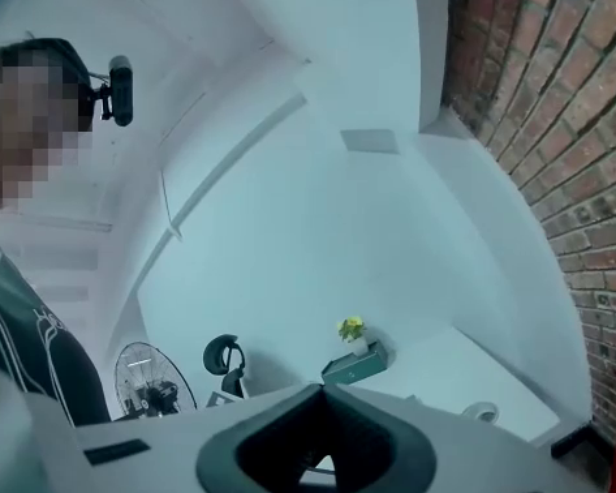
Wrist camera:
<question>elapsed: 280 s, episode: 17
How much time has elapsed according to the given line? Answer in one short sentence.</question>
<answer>The elapsed time is 280 s.</answer>
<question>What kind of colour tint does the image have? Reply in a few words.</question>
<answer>A cool, bluish-green tint</answer>
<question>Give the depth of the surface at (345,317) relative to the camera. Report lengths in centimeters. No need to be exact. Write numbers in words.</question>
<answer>seventy-nine centimetres</answer>
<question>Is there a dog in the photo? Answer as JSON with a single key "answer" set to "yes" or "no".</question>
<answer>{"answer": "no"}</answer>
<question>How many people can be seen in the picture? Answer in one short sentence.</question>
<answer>There is one person in the picture.</answer>
